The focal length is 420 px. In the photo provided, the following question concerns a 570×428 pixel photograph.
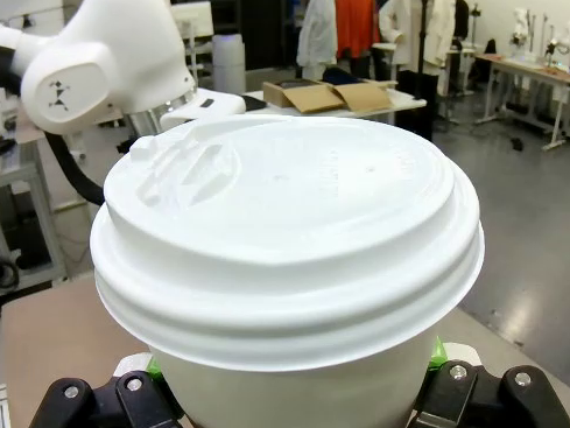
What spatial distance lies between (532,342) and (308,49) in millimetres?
2844

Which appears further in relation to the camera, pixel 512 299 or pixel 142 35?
pixel 512 299

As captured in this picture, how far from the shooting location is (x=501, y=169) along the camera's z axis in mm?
3450

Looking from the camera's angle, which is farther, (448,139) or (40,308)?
(448,139)

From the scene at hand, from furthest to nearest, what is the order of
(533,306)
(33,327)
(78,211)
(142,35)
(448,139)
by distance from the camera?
(448,139)
(78,211)
(533,306)
(33,327)
(142,35)

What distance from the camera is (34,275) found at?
1911 mm

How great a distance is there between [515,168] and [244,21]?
4.88 metres

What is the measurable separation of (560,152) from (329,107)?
3.46 metres

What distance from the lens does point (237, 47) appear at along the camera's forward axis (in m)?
4.63

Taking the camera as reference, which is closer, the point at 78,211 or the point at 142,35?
the point at 142,35

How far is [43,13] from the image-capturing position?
4833 mm

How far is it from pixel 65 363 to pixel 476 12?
6.57 metres

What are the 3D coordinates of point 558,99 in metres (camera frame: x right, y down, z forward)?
(3.094, -1.272, 3.979)

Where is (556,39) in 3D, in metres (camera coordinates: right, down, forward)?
(2.988, -1.901, 3.712)

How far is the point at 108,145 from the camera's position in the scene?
152.52 inches

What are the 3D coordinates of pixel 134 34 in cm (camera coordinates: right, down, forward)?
(-14.1, -16.7, 35.6)

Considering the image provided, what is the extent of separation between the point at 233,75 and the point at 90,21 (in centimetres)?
468.0

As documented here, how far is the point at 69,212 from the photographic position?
9.225 ft

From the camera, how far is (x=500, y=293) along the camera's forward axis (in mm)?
2062

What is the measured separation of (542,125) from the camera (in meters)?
4.21

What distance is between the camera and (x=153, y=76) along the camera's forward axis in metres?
0.39

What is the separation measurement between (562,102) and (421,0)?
2.59m

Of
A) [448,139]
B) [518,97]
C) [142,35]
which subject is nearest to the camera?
[142,35]
